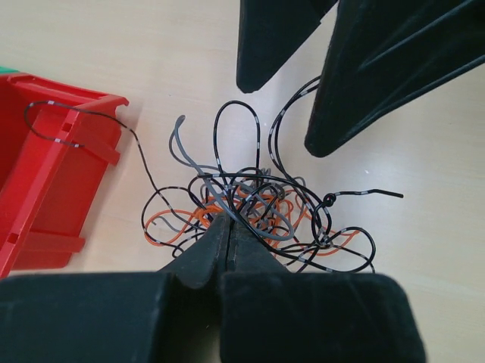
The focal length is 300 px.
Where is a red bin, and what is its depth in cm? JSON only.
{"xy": [49, 179], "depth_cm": 22.0}
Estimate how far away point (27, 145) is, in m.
0.311
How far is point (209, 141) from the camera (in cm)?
29.8
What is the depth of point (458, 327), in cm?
24.1
